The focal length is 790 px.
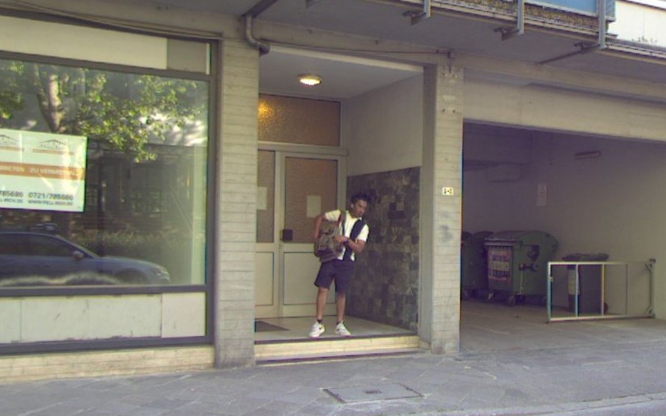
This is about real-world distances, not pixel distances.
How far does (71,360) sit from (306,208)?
4385mm

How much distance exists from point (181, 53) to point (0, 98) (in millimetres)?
6147

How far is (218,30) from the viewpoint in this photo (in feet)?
27.6

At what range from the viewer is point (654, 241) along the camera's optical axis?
1294 centimetres

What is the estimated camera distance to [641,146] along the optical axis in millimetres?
13294

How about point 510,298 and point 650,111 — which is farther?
point 510,298

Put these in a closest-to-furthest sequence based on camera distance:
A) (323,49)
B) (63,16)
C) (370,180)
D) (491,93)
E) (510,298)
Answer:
(63,16)
(323,49)
(491,93)
(370,180)
(510,298)

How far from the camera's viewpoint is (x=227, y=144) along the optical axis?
840 cm

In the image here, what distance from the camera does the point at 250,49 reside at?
8.47 m

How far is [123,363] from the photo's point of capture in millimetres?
8029

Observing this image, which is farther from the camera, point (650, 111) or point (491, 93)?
point (650, 111)

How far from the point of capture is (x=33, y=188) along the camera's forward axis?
7.84 m

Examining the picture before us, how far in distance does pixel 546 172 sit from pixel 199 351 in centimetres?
953

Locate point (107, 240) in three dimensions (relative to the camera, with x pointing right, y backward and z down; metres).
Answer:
(-4.15, -15.36, 0.60)

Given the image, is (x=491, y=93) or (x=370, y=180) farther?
(x=370, y=180)

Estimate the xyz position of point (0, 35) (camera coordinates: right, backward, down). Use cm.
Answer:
(-300, -767, -151)

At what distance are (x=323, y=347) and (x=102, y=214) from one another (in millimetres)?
8387

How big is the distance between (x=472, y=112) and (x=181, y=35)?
3.88m

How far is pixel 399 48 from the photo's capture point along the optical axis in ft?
30.4

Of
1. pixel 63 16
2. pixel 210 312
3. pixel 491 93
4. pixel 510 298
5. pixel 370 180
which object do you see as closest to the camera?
pixel 63 16

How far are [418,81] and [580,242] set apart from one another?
6.63m

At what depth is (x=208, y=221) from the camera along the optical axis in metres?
8.47

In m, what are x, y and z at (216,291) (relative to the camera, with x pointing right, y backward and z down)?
(-1.19, -8.36, 0.84)
